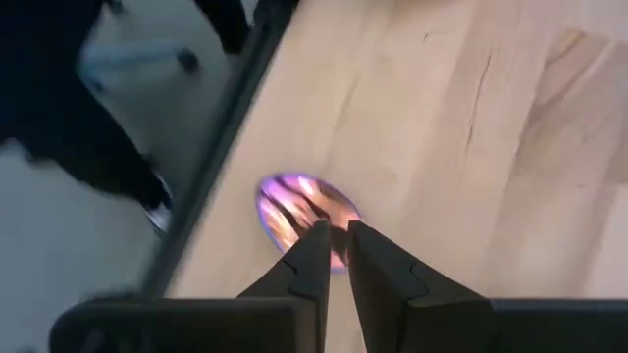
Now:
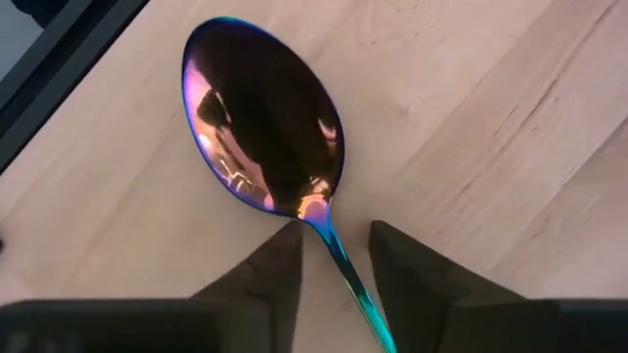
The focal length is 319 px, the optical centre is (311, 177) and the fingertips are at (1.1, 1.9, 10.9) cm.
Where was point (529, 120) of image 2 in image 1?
[469, 144]
